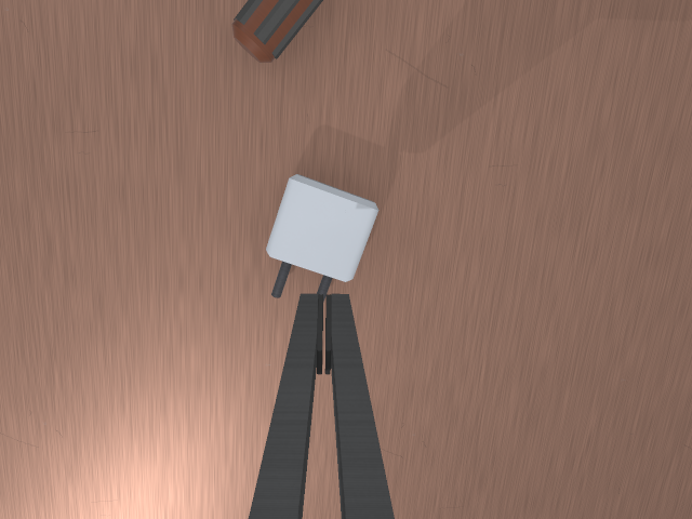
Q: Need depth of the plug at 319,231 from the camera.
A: 167 mm.
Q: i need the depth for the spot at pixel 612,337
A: 203 mm.
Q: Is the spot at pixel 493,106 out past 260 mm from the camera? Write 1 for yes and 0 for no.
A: 0
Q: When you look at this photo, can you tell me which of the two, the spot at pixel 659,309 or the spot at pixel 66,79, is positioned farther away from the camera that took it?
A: The spot at pixel 659,309.
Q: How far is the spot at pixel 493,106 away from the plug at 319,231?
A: 94 mm.
